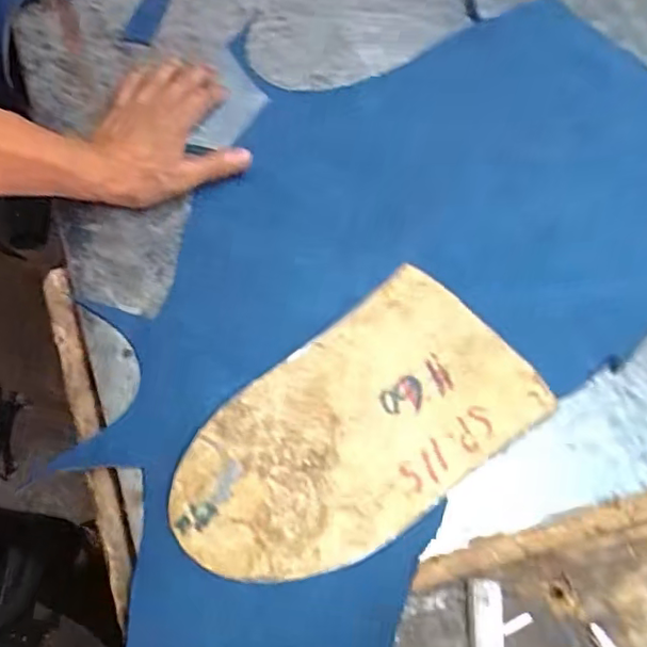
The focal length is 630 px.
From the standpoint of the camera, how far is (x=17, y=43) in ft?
1.969

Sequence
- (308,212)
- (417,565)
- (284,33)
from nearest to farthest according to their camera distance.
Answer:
(417,565), (308,212), (284,33)

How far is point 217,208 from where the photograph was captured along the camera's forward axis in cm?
54.1

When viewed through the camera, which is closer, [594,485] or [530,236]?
[594,485]

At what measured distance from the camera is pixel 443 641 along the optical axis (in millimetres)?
427

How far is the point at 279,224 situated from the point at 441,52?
24.5 centimetres

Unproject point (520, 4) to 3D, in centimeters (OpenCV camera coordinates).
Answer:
(17.7, -29.2, 69.6)

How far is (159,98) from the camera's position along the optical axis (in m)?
0.559

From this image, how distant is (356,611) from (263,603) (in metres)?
0.063

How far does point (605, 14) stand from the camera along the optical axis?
70.2cm

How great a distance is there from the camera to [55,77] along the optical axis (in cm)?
59.4

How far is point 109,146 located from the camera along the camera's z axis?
504 millimetres

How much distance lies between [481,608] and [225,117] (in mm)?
442

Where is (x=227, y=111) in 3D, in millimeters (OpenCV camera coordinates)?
(-87, -179, 578)

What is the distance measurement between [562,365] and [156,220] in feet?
1.115

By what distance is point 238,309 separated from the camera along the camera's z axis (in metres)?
0.500

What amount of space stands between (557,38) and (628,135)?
12.5cm

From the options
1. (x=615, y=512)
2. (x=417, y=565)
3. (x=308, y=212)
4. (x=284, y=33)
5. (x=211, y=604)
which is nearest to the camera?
(x=211, y=604)

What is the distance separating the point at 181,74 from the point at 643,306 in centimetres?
42.8

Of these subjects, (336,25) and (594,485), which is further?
(336,25)

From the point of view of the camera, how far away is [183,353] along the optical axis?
1.535 feet

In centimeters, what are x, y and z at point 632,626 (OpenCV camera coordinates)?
(21.1, 21.1, 44.9)

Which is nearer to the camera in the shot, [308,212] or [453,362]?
[453,362]
